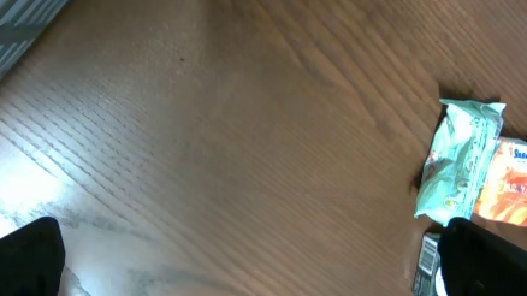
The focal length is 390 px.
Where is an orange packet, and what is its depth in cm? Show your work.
Pixel: (519, 161)
Opposite edges: (499, 220), (525, 142)
Apparent size = sqrt((525 - 499)^2 + (220 - 142)^2) = 82 px
Actual size: about 7.4 cm
Distance from the camera = focal length * actual size / apparent size = 390 * 7.4 / 82 = 35.2 cm
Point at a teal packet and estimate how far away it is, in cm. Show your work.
Pixel: (463, 148)
Opposite edges: (443, 224), (474, 101)
Apparent size = sqrt((474 - 443)^2 + (224 - 101)^2) = 127 px
Actual size: about 10.9 cm
Distance from the camera = focal length * actual size / apparent size = 390 * 10.9 / 127 = 33.5 cm
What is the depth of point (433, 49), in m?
0.346
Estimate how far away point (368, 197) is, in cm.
34.9
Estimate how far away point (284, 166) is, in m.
0.327
